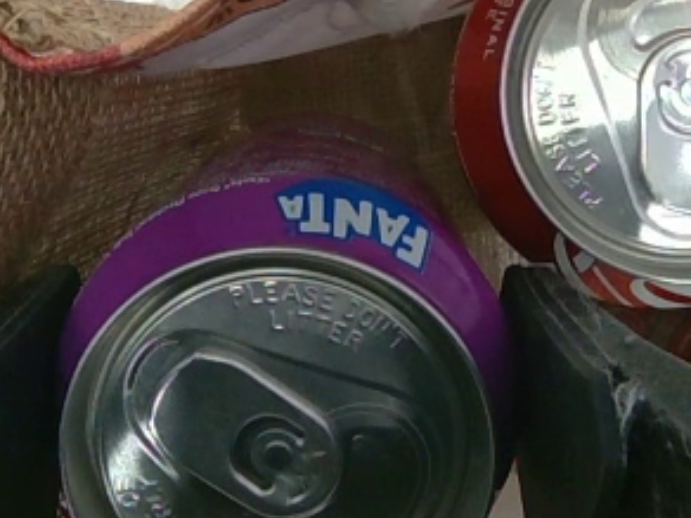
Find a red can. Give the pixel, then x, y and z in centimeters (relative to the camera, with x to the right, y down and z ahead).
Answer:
(677, 93), at (4.7, -2.3, 12.9)

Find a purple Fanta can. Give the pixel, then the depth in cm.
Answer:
(275, 469), 11.8 cm

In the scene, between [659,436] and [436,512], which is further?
[436,512]

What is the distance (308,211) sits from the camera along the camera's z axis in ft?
0.390

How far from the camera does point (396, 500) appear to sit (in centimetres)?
12.0

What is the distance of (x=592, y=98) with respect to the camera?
0.131 meters

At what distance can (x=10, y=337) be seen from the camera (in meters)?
0.111

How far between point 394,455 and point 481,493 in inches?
0.47

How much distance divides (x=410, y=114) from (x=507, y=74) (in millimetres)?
108

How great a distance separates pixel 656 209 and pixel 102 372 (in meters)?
0.079

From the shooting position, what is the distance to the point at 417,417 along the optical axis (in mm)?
117

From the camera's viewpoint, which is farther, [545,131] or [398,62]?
[398,62]

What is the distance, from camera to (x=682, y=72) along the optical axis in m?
0.129

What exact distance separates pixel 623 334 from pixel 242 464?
4.9cm

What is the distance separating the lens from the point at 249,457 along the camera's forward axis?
118 mm

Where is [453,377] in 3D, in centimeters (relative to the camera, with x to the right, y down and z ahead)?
(1.3, 1.4, 11.6)

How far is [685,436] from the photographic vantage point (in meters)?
0.081

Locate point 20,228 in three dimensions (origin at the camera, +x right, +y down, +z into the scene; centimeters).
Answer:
(-4.6, -0.4, 13.2)
